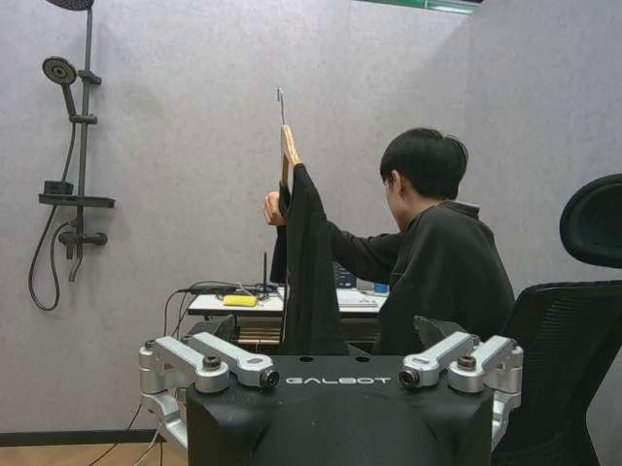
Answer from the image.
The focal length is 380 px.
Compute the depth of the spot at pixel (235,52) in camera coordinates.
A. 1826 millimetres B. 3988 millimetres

A

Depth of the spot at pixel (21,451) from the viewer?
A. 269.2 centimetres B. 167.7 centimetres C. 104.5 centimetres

B

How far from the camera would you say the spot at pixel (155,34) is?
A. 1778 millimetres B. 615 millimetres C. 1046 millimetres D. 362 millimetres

A

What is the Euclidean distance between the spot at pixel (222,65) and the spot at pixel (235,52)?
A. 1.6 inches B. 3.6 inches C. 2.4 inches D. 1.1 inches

B

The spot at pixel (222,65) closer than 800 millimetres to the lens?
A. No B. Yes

A

